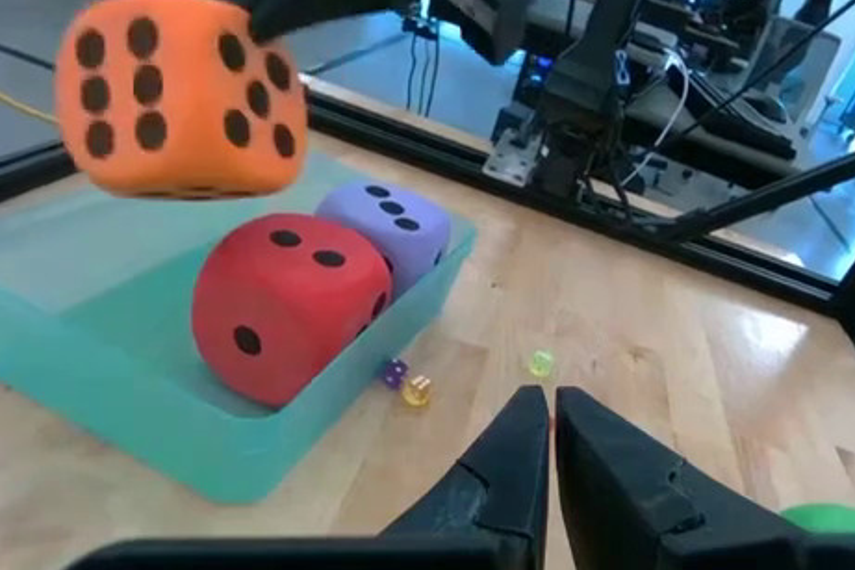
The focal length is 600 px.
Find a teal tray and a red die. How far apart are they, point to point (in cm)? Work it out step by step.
Teal tray: pixel (63, 275), depth ~ 35.1 cm
Red die: pixel (293, 283), depth ~ 29.3 cm
Offset across the image ~ 15.6 cm
Depth offset = 35.1 - 29.3 = 5.8 cm
Straight-line distance = sqrt(offset across the image**2 + depth offset**2) = sqrt(15.6**2 + 5.8**2) = 16.6 cm
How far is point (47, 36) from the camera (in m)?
2.928
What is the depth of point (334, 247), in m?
0.325
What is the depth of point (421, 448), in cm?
34.1
